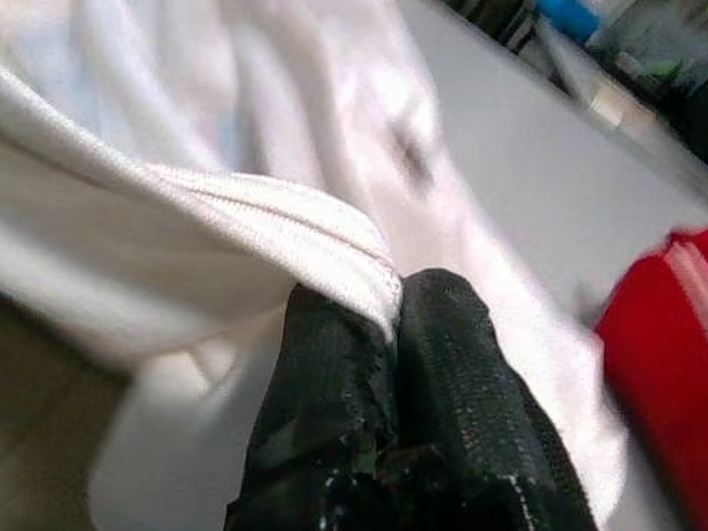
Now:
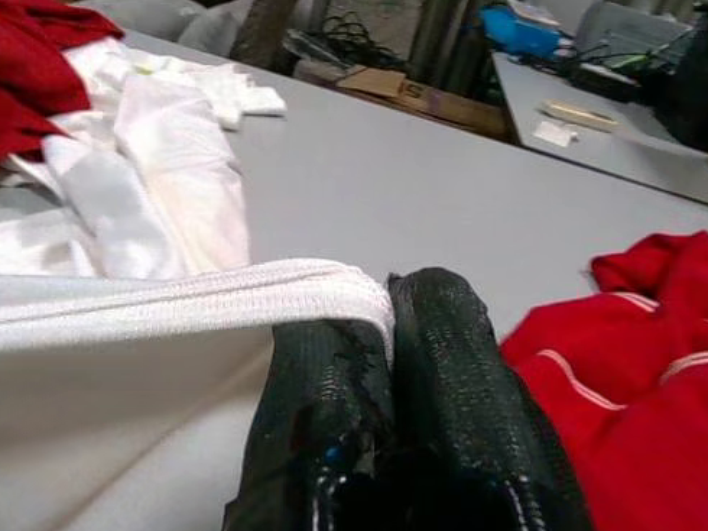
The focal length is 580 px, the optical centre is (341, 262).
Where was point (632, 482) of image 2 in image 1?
out of view
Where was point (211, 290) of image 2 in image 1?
moved
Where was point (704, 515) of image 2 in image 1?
out of view
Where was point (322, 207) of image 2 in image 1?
[462, 104]
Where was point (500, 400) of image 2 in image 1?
on the gripper
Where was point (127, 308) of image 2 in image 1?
moved
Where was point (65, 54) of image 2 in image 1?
out of view
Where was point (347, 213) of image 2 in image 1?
[483, 117]
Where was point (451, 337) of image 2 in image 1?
on the gripper
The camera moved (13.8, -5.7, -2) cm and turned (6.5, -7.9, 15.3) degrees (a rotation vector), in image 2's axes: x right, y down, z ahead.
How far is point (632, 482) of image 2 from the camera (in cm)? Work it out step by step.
Match in image 1: out of view, so can't triangulate
Depth by eye ≈ 22.5 cm
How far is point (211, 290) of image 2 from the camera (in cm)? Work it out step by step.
Match in image 1: it moved, so can't triangulate
Depth by eye ≈ 7.8 cm
